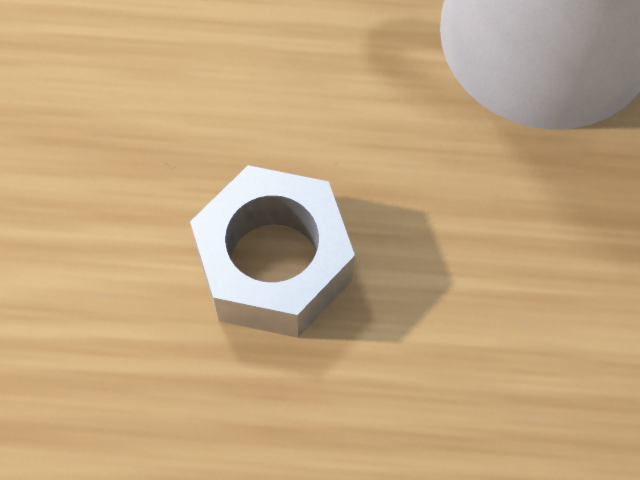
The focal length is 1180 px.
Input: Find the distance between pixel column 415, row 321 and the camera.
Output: 32.3 centimeters.
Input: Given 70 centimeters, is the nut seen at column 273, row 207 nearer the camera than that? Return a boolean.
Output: True
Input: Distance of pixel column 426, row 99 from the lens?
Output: 34.9 centimeters.
